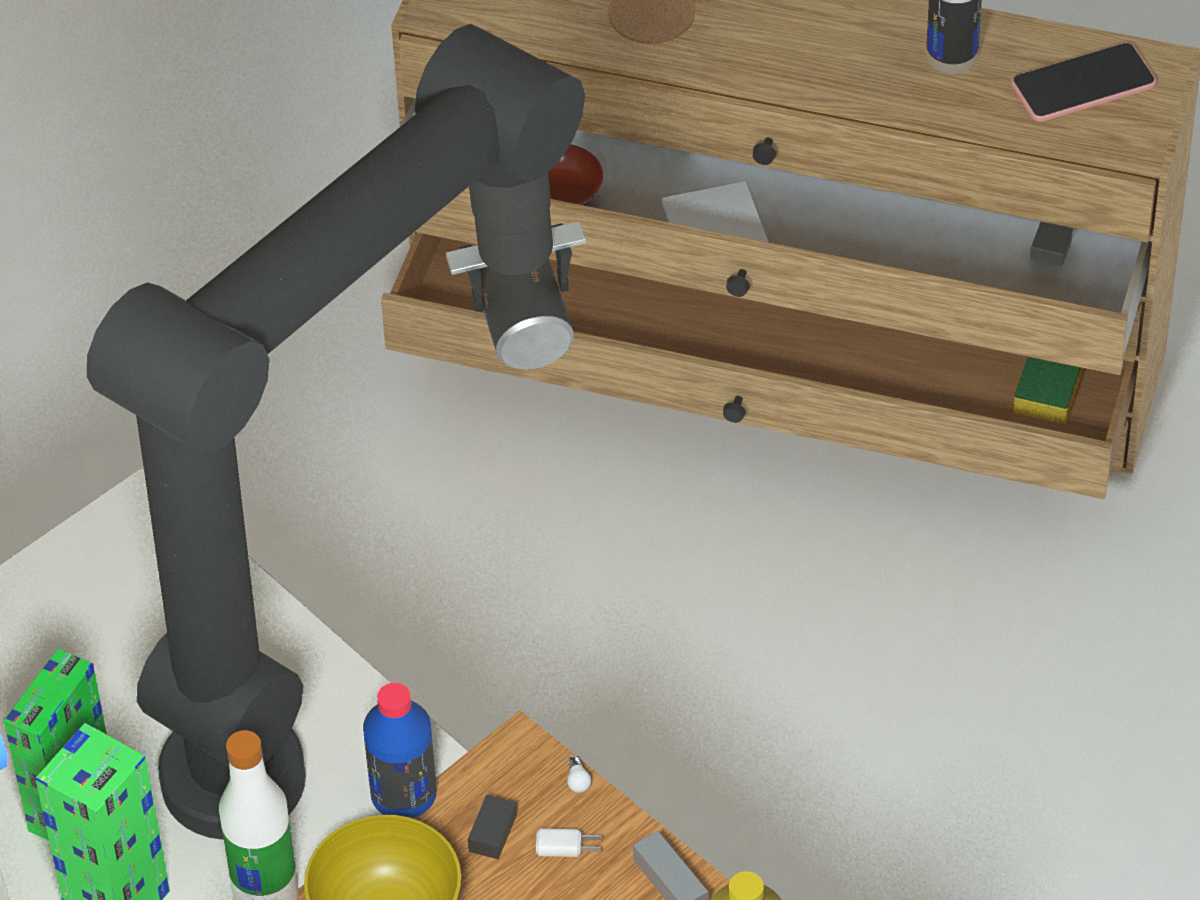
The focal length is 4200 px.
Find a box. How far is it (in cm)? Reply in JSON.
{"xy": [102, 821], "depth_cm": 364.9}
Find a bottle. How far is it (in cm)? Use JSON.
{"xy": [256, 826], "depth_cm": 369.8}
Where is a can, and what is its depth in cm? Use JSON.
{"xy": [526, 317], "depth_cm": 387.7}
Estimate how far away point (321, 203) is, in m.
3.553
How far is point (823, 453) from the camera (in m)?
5.073
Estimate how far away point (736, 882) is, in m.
3.646
